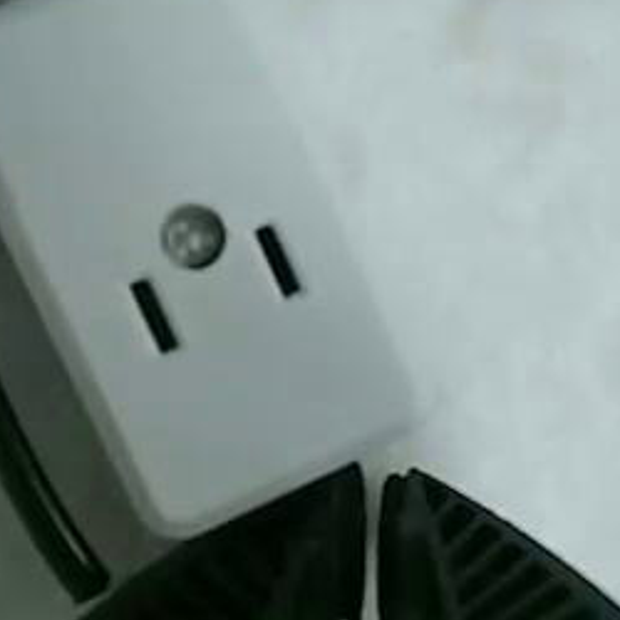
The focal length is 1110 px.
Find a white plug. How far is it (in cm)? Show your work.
Pixel: (155, 194)
Edge pixels: (21, 266), (299, 134)
Apparent size = √((299 − 21)² + (266 − 134)²) = 308 px
Physical size ≈ 2.9 cm
Distance = focal length × physical size / apparent size = 1110 × 2.9 / 308 = 10.5 cm
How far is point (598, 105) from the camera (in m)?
0.13
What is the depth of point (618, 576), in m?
0.13
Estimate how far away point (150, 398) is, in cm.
10.7
